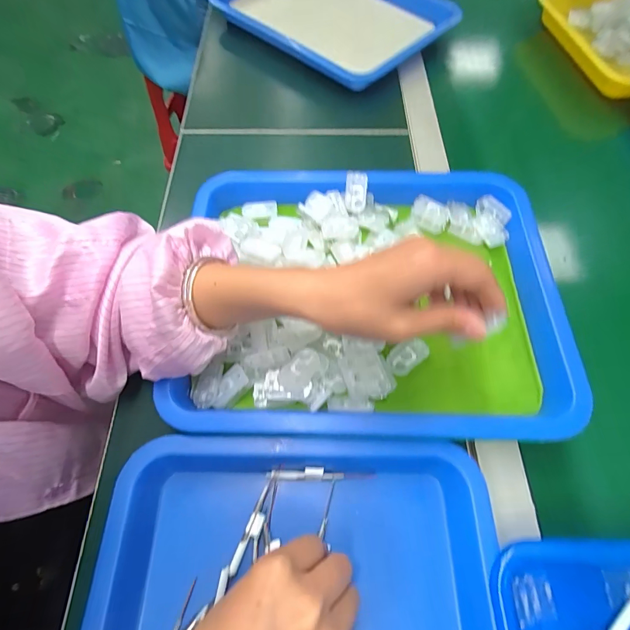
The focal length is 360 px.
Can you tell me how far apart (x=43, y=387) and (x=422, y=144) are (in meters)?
0.697

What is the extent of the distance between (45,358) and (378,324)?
22.7cm

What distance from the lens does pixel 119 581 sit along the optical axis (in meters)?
0.250

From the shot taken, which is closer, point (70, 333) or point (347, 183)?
point (70, 333)

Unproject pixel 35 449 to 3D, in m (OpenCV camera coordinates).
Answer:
(-0.194, 0.093, 0.248)

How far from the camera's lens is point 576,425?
0.843ft

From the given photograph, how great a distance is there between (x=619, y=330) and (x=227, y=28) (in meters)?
1.036

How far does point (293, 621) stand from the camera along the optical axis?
17.5 cm

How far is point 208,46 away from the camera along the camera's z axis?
582 mm

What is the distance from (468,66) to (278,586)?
264.1 centimetres

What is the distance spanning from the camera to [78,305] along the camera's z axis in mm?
255

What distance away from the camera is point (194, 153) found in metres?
0.502

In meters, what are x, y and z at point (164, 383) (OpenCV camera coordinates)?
(-0.115, 0.052, 0.274)

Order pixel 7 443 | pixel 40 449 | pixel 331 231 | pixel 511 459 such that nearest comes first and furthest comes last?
pixel 7 443
pixel 40 449
pixel 511 459
pixel 331 231

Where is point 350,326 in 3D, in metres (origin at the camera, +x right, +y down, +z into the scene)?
(0.021, 0.007, 0.218)

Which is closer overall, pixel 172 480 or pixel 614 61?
pixel 172 480

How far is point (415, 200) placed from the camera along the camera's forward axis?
37.9cm

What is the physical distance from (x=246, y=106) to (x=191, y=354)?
0.530m

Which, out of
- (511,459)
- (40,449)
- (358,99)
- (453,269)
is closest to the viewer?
(453,269)

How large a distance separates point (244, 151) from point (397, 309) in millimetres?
392

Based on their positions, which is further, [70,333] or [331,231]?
[331,231]

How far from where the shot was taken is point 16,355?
0.741 ft

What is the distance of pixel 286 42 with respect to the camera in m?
0.509
